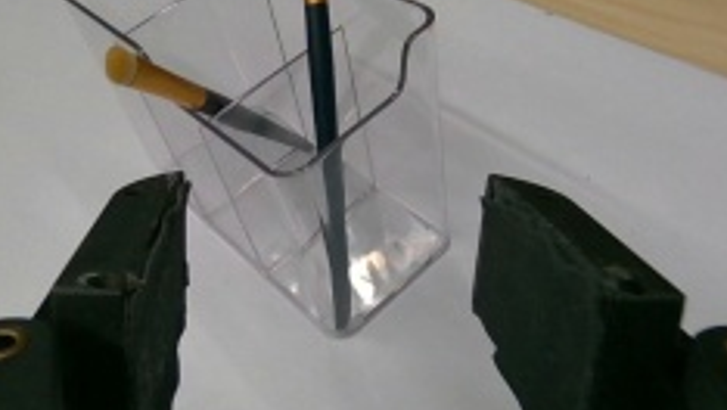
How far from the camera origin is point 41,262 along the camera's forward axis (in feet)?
0.922

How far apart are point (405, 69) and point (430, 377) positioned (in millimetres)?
102

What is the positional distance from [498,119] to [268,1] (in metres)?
0.114

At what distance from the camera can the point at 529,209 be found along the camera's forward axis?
92mm

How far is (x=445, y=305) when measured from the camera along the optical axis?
0.244 m

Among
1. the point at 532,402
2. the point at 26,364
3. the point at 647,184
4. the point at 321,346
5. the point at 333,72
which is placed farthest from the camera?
the point at 647,184

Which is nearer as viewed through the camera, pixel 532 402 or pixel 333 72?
pixel 532 402

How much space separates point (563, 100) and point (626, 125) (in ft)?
0.088

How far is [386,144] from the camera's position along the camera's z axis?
193 millimetres

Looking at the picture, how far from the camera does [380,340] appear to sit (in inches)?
9.35

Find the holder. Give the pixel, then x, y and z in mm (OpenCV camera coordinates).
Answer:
[386,206], at (6, 0, 211)

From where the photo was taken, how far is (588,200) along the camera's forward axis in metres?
0.265

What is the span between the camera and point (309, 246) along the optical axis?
19.8cm

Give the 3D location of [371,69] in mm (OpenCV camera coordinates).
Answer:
(2, -44, 219)

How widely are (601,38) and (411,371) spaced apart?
0.607 ft

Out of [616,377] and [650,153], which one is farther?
[650,153]

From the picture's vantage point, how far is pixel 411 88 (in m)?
0.189

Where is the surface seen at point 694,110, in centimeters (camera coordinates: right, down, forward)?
(12.9, -3.8, 28.7)
